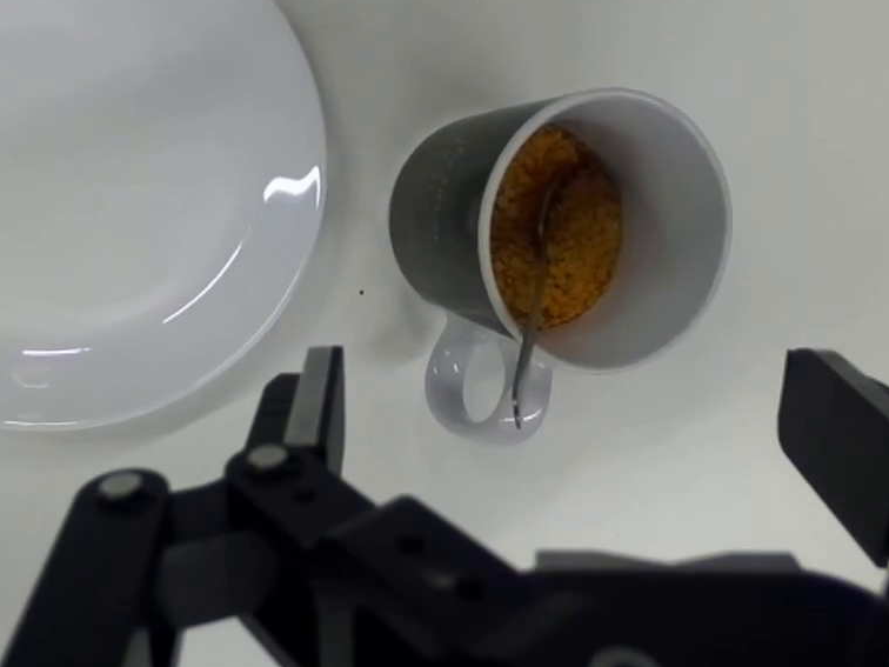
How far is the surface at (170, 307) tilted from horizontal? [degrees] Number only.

9

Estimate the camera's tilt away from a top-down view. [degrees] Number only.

23

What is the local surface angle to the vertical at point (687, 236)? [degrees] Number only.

2

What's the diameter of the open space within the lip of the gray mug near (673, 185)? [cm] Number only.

8.4

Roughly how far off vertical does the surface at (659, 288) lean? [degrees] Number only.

4

